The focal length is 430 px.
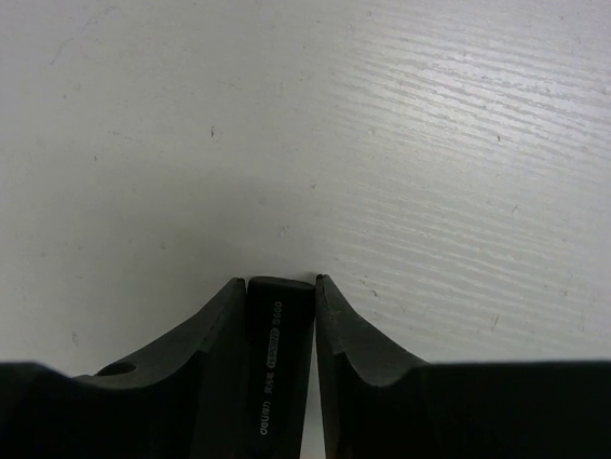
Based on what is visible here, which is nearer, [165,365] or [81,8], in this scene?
[165,365]

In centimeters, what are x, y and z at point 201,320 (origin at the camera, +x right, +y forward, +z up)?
(-2.5, 10.2, -2.2)

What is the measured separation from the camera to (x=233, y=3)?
5.52 inches

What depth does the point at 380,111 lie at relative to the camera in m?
0.143

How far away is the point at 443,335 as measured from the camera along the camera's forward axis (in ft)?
0.502

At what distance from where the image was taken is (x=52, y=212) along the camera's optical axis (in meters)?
0.152

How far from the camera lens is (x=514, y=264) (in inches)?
5.85

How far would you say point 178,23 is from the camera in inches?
5.58

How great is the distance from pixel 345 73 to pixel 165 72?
0.061 meters

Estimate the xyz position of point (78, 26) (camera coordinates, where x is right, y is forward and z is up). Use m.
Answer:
(-0.078, 0.143, 0.069)

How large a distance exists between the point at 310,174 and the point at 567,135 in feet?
0.283

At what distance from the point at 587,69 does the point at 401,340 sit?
10.9 centimetres

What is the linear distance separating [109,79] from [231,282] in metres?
0.082

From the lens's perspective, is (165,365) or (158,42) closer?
(165,365)

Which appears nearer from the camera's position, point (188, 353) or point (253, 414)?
point (188, 353)

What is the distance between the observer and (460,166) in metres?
0.145

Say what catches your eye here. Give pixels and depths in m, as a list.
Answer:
- marker (276,368): 0.143 m

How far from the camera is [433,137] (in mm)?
144
